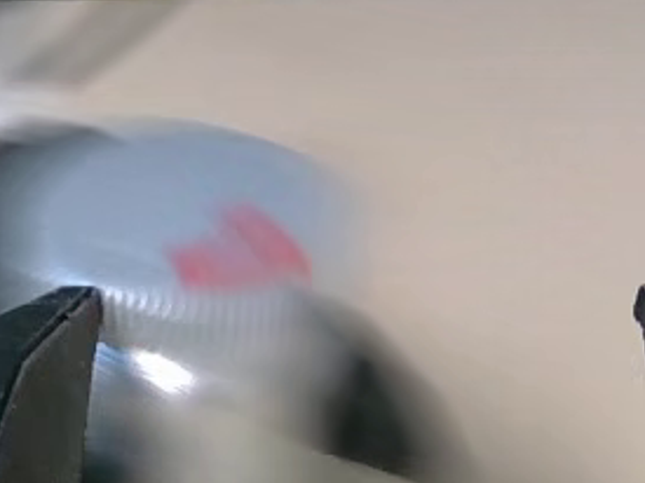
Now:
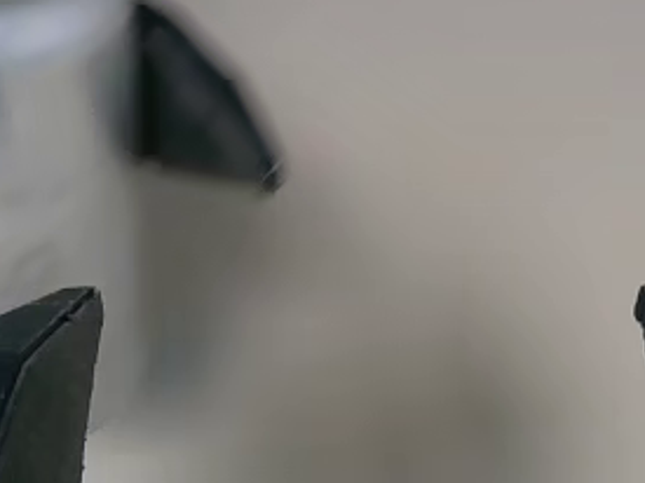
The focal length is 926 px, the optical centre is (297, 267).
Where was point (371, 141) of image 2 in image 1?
[524, 386]
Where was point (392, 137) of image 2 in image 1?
[547, 382]
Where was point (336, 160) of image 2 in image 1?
[486, 404]
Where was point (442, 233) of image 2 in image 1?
out of view
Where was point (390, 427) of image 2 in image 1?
out of view
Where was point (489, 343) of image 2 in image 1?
out of view
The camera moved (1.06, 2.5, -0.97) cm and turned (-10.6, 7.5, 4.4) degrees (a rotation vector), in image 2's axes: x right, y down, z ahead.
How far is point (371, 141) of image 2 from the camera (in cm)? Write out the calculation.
In image 1: (524, 386)
Lens distortion: small
With the camera's turn undone = (524, 386) rotated by (10.6, -7.5, -4.4) degrees = (399, 200)
Parallax in y = 200 − 141 = 59 px
Pixels from centre = 200 − 267 = -67 px
Depth = (focal length × move down − pixels from centre × move ahead) / parallax = (926 × 2.5 − (-67) × (-0.97)) / 59 = (2315 − 64.99) / 59 = 2250.01 / 59 = 38.1 cm
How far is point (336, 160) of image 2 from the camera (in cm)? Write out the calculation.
In image 1: (486, 404)
Lens distortion: small
With the camera's turn undone = (486, 404) rotated by (10.6, -7.5, -4.4) degrees = (364, 221)
Parallax in y = 221 − 160 = 61 px
Pixels from centre = 221 − 267 = -46 px
Depth = (focal length × move down − pixels from centre × move ahead) / parallax = (926 × 2.5 − (-46) × (-0.97)) / 61 = (2315 − 44.62) / 61 = 2270.38 / 61 = 37.2 cm
